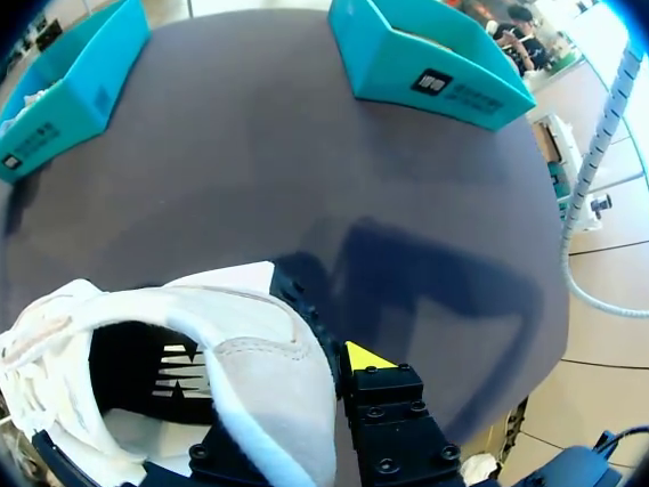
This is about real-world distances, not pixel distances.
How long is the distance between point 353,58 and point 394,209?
0.26m

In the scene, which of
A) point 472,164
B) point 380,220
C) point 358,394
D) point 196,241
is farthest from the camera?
point 472,164

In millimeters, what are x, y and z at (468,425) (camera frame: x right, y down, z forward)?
(269, 335, 288)

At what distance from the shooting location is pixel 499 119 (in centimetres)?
35.7

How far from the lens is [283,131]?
29.0cm

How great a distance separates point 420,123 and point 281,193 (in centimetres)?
26.7

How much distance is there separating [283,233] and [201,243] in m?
0.10

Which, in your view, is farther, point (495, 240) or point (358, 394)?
point (495, 240)

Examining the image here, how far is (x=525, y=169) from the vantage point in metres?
0.42

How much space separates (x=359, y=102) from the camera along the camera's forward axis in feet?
1.07

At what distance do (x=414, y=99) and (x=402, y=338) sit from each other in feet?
1.21

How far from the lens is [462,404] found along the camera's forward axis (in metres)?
0.29

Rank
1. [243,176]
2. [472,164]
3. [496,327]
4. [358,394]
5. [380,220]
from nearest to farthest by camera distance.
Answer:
[358,394] < [243,176] < [380,220] < [496,327] < [472,164]

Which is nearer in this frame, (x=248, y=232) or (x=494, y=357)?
(x=248, y=232)

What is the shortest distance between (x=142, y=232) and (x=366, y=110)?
357 millimetres

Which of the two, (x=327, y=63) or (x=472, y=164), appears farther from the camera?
(x=472, y=164)

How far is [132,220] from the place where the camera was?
228mm

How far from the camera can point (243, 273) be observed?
0.370 feet

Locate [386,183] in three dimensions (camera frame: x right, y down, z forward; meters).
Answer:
(0.083, -0.082, 0.311)

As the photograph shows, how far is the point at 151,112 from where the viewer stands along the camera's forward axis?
0.25 m

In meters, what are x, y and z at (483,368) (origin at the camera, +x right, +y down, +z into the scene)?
(0.278, 0.215, 0.310)

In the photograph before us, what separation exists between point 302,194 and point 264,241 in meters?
0.07

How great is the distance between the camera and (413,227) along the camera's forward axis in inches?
12.23
